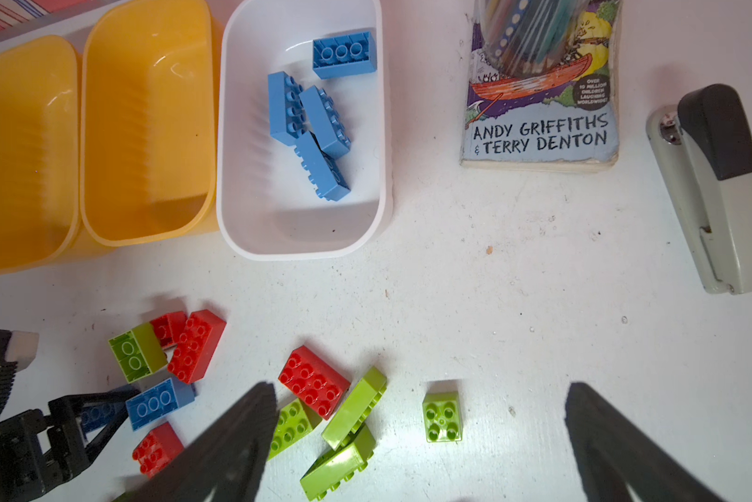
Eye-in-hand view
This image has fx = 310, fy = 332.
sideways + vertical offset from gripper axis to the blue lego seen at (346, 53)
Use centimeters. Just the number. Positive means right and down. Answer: -6.9, -8.6
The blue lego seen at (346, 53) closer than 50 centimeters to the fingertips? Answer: yes
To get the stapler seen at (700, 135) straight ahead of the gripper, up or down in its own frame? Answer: up
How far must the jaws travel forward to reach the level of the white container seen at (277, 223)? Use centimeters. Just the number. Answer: 24.6
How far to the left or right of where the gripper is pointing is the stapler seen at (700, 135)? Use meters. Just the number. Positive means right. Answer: 0.211
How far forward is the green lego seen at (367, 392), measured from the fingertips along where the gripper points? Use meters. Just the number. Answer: 0.125
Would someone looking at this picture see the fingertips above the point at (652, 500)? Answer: yes
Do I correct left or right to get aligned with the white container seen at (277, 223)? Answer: left
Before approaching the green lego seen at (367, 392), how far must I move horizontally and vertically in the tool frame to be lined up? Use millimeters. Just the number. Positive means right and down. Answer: -42, 166
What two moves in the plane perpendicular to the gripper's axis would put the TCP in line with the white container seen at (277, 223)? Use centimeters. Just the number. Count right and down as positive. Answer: -14.9, 6.9
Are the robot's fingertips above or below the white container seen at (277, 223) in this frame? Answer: below
